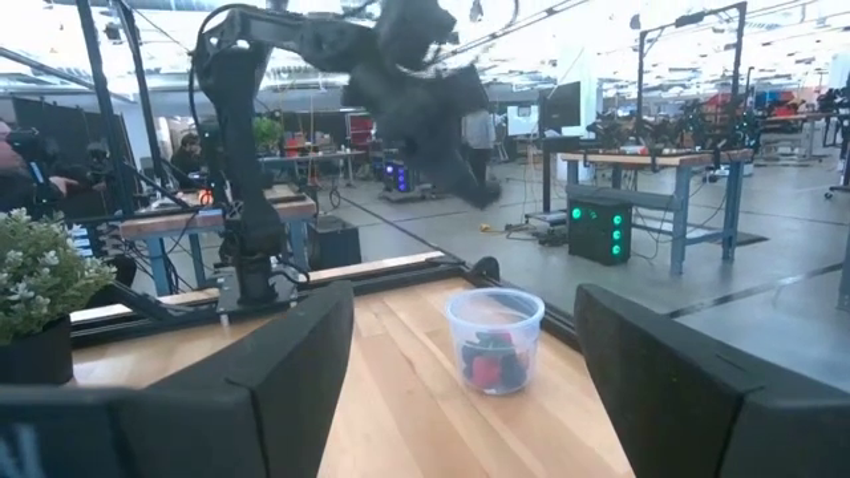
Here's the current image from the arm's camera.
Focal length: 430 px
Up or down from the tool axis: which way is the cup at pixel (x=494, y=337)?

down

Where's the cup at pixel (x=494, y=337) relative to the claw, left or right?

right

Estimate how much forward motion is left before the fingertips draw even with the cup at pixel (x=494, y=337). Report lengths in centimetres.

26.2

